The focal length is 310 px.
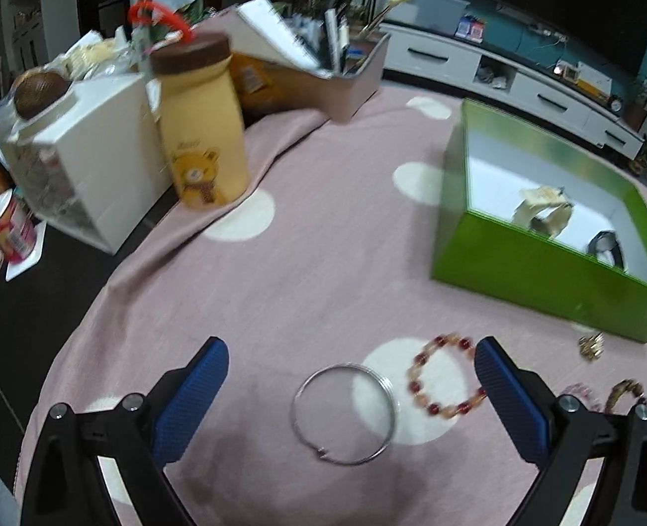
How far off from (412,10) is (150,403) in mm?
1872

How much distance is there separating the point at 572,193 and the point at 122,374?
49.9 cm

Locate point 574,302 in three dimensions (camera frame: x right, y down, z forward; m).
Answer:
(0.195, 0.034, 0.179)

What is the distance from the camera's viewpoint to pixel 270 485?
132 millimetres

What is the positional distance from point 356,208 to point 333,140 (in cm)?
11.3

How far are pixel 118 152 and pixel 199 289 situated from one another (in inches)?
4.96

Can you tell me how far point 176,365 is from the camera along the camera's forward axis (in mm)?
169

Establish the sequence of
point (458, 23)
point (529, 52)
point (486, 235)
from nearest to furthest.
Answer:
point (486, 235) → point (458, 23) → point (529, 52)

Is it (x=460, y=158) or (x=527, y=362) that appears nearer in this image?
(x=527, y=362)

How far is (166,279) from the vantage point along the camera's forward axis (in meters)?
0.205

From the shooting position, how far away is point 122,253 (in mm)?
219

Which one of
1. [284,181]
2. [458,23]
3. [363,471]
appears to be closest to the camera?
[363,471]

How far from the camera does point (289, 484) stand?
0.133 meters

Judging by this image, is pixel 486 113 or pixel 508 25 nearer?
pixel 486 113

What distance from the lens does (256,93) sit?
29.5 cm

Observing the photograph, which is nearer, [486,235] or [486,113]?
[486,235]

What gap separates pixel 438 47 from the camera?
1.288 metres

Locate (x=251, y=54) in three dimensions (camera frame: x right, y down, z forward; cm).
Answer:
(-7.7, -20.6, 24.9)

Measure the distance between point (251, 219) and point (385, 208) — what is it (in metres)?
0.116

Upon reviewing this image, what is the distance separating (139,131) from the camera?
0.656 feet

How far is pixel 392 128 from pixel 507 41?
75.24 inches

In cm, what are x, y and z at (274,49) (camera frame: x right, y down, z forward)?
(-5.1, -20.3, 23.8)

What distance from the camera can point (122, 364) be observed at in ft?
0.535
